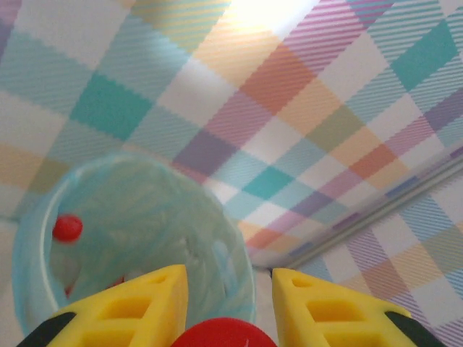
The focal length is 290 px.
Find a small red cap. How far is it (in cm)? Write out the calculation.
Location: (68, 228)
Endpoints: (68, 214), (68, 241)
Apparent size = 241 − 214 = 27 px
Physical size ≈ 3.0 cm
Depth = focal length × physical size / apparent size = 290 × 3.0 / 27 = 32.2 cm
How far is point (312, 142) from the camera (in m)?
0.547
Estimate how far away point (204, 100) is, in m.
0.426
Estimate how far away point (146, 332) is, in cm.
5.5
